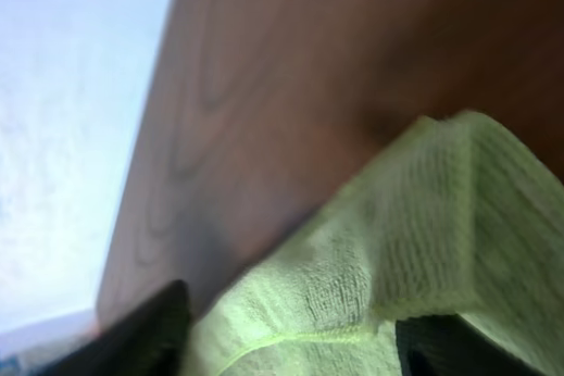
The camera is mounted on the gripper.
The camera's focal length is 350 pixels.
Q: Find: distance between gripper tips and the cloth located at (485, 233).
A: Approx. 5.7 centimeters.
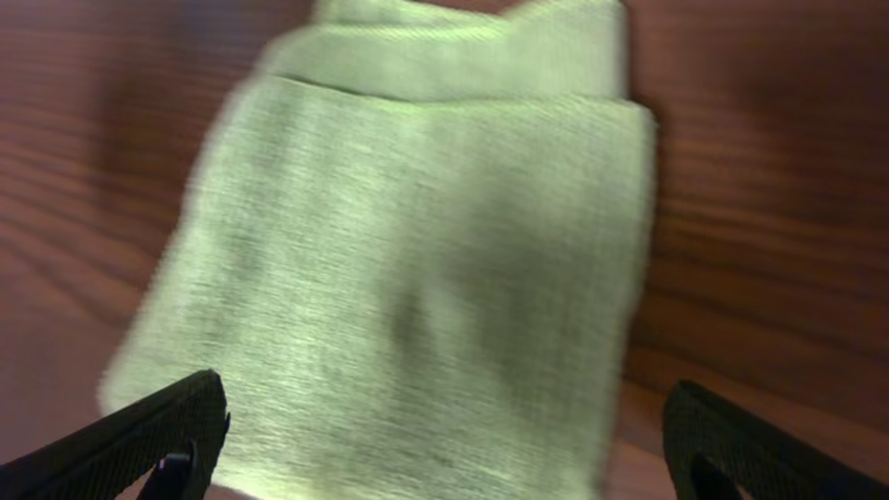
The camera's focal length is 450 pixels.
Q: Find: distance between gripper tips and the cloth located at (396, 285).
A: Approx. 7.5 centimeters.
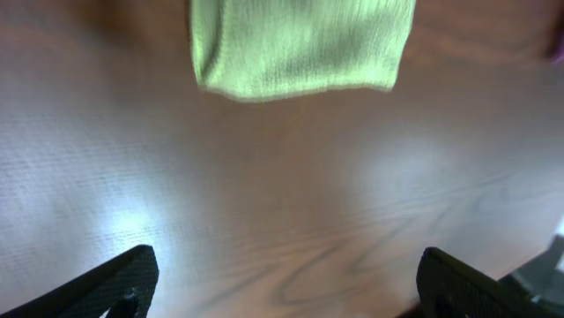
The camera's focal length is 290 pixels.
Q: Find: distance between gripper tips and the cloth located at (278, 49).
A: Approx. 13.0 centimeters.
